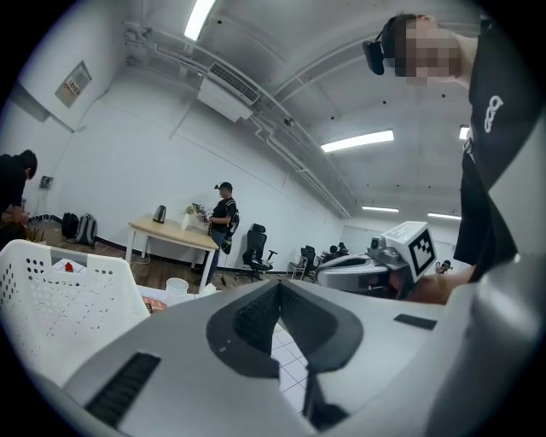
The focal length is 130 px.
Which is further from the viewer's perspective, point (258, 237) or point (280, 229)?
point (280, 229)

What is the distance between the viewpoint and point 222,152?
2248mm

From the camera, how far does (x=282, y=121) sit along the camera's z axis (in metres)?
2.35

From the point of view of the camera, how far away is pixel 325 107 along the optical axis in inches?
76.44

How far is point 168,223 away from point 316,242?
4367 millimetres

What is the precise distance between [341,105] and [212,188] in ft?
9.49

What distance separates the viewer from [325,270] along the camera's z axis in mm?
186

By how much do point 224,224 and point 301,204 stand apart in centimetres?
247.9

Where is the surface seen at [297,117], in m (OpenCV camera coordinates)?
(0.487, -2.241, 2.414)

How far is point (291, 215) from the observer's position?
357.6cm

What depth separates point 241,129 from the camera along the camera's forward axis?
93.97 inches

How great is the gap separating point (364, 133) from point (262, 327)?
7.675ft

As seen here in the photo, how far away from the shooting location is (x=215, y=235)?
1920 mm

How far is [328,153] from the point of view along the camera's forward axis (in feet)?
10.71

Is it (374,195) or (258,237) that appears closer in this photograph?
(258,237)

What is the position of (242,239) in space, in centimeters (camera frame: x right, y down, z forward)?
(-71.3, 46.6, 274.9)

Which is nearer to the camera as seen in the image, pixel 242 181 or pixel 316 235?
pixel 242 181

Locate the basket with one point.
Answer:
[60, 299]
